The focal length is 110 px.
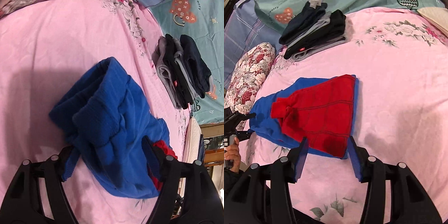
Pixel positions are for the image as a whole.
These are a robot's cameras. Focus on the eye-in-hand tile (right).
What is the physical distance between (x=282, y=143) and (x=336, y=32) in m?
0.374

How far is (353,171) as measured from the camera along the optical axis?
0.138 m

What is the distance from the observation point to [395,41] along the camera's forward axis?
0.238 m

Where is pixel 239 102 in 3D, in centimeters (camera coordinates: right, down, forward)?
(-51.8, -5.4, 39.2)

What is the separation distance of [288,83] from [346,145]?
0.333m

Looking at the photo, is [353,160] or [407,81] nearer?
[353,160]

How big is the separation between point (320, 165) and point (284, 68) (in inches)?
18.98

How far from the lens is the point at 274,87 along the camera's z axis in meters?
0.413

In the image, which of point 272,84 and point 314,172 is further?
point 272,84

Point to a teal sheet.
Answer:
(274, 19)

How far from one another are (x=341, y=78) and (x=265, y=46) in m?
0.672

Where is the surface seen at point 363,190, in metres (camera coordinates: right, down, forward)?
(0.040, 0.107, 0.113)

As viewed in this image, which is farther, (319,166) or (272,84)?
(272,84)

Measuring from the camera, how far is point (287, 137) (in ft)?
0.696

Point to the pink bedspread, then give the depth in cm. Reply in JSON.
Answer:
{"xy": [407, 86], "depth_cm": 17.2}

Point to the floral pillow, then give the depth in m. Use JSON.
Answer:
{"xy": [249, 75], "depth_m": 0.451}

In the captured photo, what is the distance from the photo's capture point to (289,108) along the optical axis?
23.0 cm

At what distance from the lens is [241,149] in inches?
12.15

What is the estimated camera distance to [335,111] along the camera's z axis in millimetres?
186

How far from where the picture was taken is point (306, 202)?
4.88 inches

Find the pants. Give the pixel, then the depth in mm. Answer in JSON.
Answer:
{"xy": [316, 110], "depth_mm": 208}
